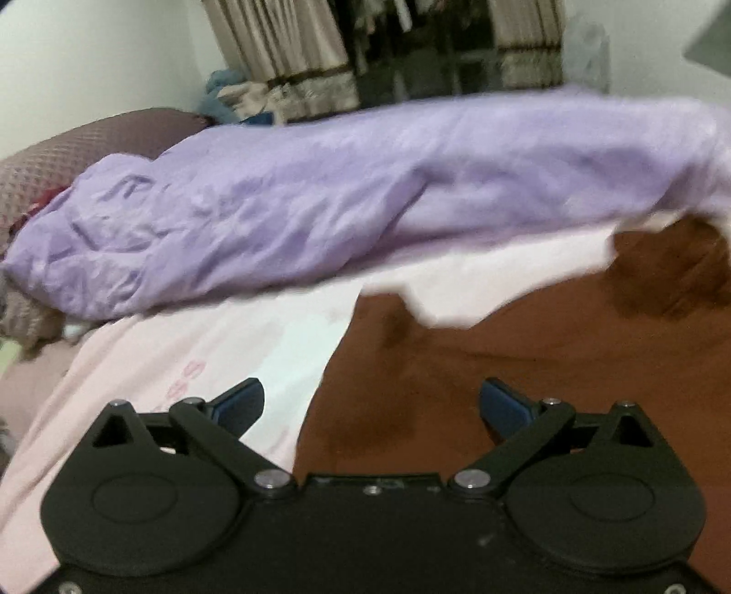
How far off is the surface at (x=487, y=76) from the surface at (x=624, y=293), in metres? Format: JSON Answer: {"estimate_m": 2.797}
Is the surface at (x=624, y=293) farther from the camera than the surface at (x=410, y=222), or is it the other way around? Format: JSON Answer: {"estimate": "surface at (x=410, y=222)"}
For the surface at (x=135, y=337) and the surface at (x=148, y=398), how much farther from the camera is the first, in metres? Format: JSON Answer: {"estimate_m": 0.089}
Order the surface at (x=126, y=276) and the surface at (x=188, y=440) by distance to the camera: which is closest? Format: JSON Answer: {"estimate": "surface at (x=188, y=440)"}
